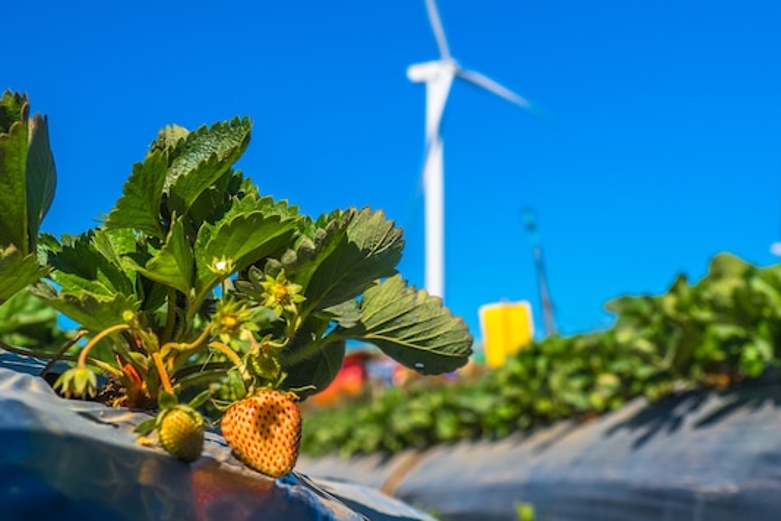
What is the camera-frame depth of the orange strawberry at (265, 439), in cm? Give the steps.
Opposite edges: (270, 389), (270, 477)
Real size across the line of sight ~ 6.9 cm
Size in pixels = 477 - 389 = 88 px
Focal length ~ 980 px
Distance from the camera = focal length * real size / size in pixels = 980 * 6.9 / 88 = 76.8 cm
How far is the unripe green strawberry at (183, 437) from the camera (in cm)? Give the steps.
Opposite edges: (181, 404), (181, 461)
Real size across the line of sight ~ 4.0 cm
Size in pixels = 461 - 404 = 57 px
Distance from the camera = focal length * real size / size in pixels = 980 * 4.0 / 57 = 68.8 cm
